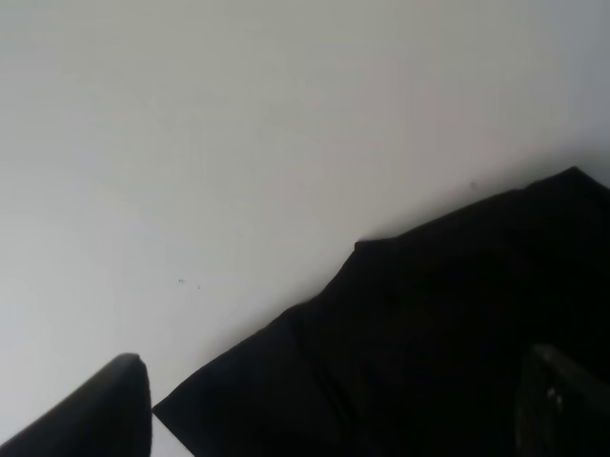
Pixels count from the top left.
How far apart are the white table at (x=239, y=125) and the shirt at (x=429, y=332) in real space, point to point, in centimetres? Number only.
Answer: 13.6
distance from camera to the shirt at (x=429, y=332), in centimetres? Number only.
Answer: 26.8
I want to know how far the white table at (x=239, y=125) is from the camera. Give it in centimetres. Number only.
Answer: 29.0
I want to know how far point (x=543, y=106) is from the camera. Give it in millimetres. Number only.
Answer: 290
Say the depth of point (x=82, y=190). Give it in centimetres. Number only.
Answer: 29.3
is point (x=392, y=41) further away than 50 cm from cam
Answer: no
